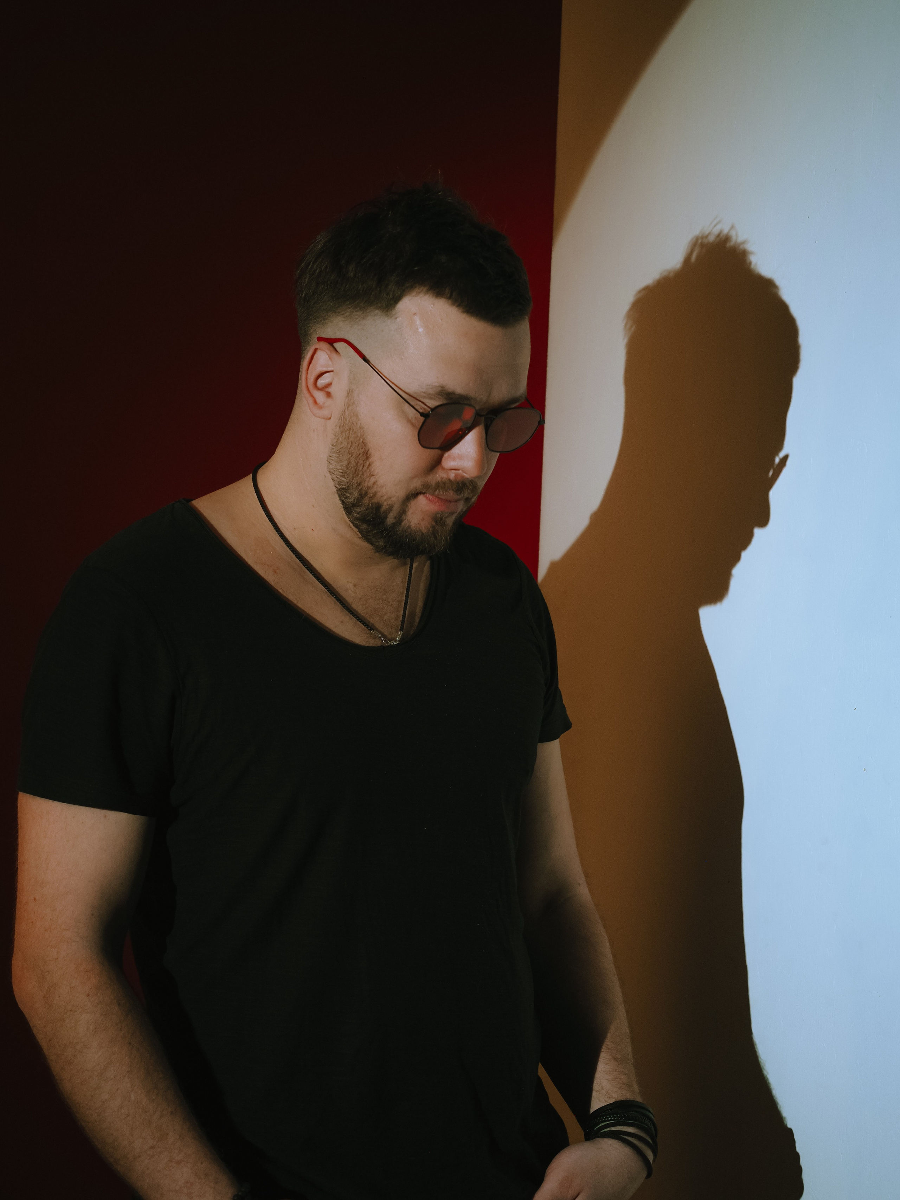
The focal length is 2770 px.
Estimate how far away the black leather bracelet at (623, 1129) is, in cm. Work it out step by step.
Endpoints: (647, 1106), (647, 1178)
True size ≈ 5.8 cm
Size in pixels = 1178 − 1106 = 72 px
Distance = focal length × true size / size in pixels = 2770 × 5.8 / 72 = 223.1 cm
